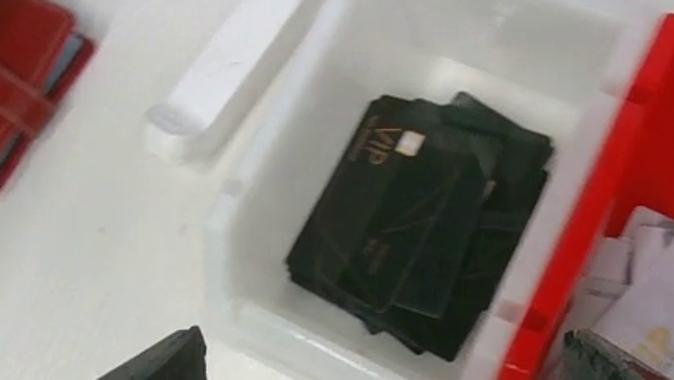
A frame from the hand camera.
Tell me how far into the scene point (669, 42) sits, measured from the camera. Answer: 25.4 cm
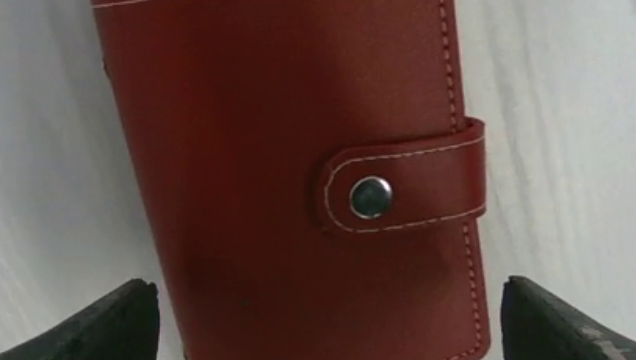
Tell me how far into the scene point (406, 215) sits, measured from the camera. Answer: 15.1 cm
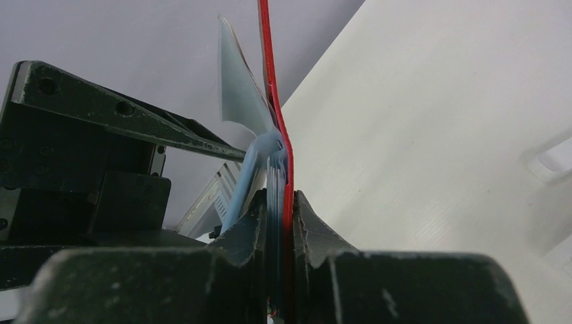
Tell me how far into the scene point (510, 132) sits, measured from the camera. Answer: 37.5 cm
